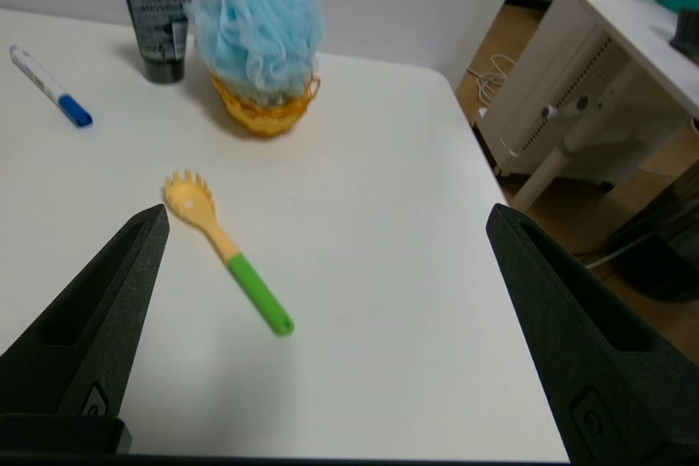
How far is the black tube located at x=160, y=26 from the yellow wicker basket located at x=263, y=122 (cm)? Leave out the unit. 14.9
